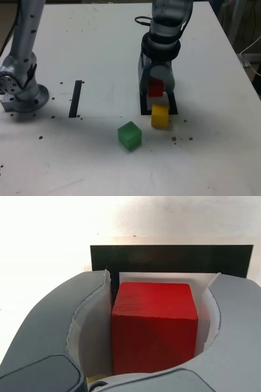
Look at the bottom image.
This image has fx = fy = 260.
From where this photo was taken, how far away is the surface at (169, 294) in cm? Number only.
15.1
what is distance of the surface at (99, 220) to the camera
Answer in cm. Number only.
15.5
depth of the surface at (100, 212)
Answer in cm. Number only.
15.2
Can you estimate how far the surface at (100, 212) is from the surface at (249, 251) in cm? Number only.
9.1
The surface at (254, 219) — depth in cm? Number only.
14.9
